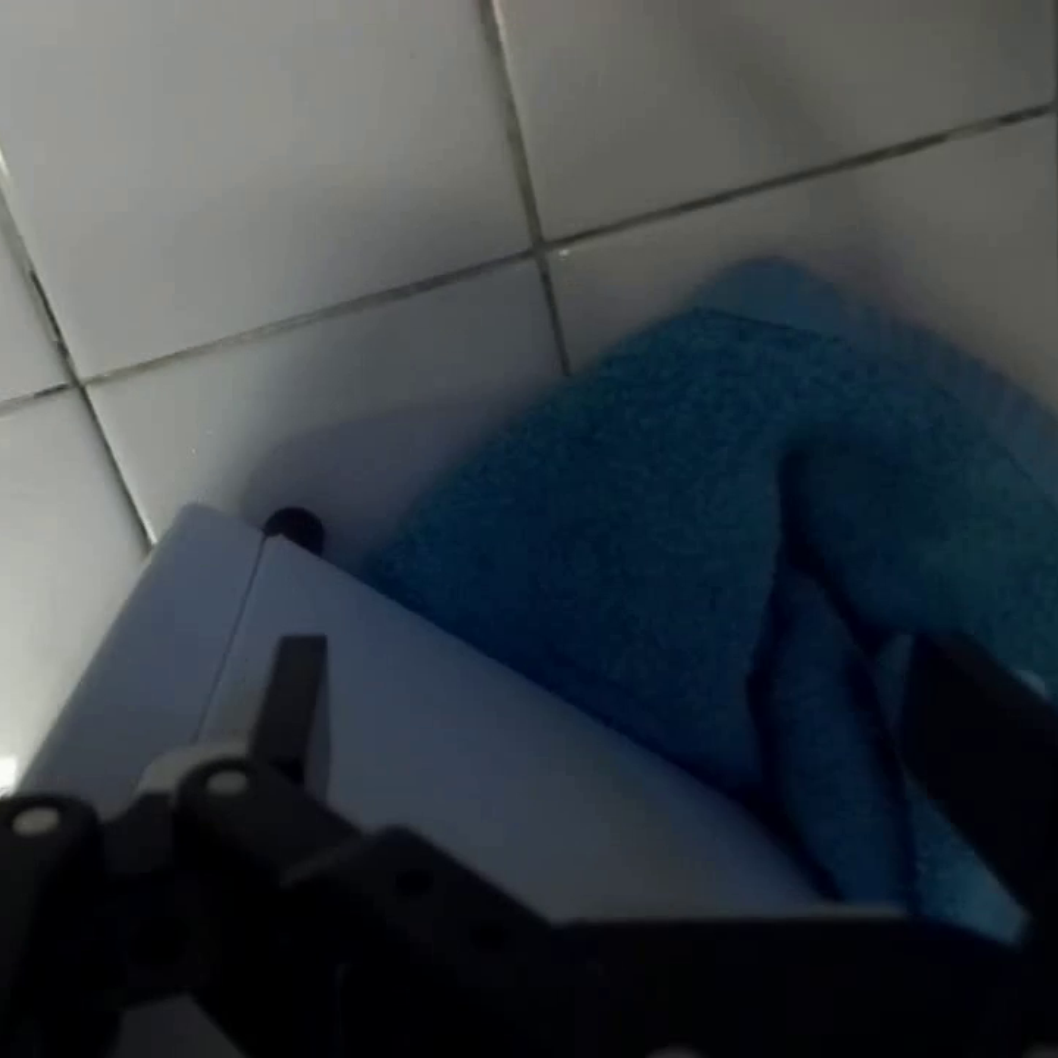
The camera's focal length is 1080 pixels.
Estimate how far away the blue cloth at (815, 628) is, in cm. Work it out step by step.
Real size ≈ 11.5 cm
Edge pixels: (709, 785), (991, 369)
Size in pixels = √((991 - 709)² + (785 - 369)²) = 503 px
Distance = focal length × real size / size in pixels = 1080 × 11.5 / 503 = 24.7 cm
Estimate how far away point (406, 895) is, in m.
0.090
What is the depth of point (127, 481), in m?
0.267
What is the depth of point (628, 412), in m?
0.235
